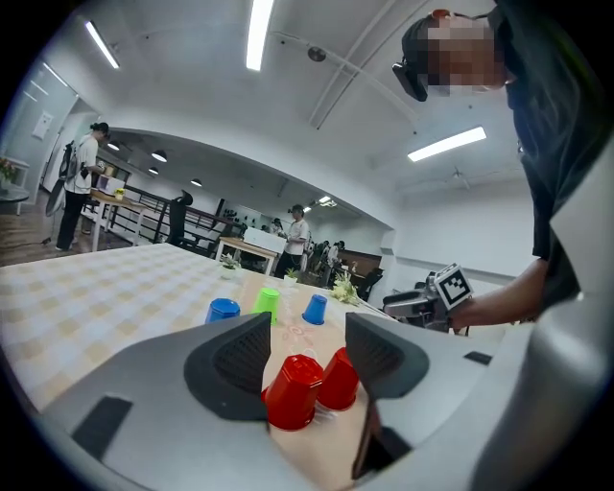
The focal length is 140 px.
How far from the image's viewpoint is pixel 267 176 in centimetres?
507.5

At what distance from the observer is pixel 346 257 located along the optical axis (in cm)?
510.1

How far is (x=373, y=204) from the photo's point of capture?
3123 mm

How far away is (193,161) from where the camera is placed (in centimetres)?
426.3

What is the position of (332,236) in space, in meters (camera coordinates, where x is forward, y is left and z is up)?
(6.044, -0.975, 0.325)

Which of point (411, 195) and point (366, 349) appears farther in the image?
point (411, 195)

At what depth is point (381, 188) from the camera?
320.5 cm

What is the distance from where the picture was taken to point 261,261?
343.7cm

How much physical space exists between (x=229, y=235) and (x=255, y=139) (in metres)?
1.84

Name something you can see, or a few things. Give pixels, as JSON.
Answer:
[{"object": "red cups", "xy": [293, 392]}]

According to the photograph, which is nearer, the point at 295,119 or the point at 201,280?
the point at 201,280

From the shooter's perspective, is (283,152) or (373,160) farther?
(373,160)

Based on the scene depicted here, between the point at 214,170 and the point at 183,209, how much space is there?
4.17 m

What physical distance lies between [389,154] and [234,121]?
325.1 cm

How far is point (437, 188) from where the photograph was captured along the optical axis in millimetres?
2552

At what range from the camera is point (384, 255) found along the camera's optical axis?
3601 mm

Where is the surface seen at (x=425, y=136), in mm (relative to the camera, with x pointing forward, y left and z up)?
(1782, -2048, 1901)

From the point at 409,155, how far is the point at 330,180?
4.915 feet
